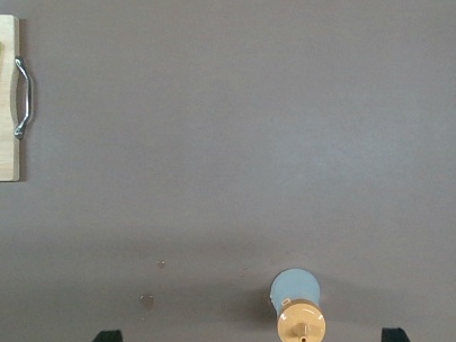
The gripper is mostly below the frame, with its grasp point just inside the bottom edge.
Q1. Determine the axial distance between the fingertips and the orange cap at (302, 326).
(1) 77 mm (2) 295 mm (3) 40 mm (4) 151 mm
A1. (2)

Q2. What's the horizontal offset of the orange cap at (302, 326) from the tool tip in this view?
(1) left 34 mm (2) right 34 mm
A2. (2)

